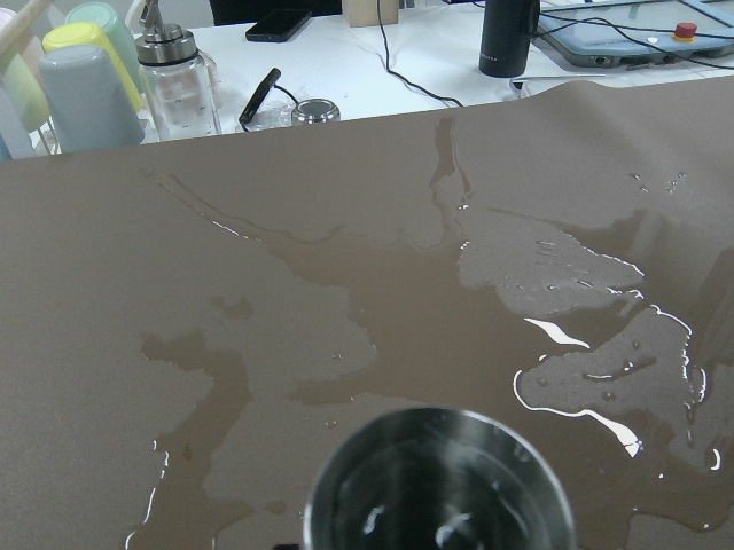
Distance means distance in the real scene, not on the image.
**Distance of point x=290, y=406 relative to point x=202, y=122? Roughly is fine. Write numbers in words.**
Thirty-five centimetres.

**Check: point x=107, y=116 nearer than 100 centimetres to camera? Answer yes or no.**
Yes.

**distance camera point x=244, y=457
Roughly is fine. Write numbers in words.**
Twenty-three centimetres.

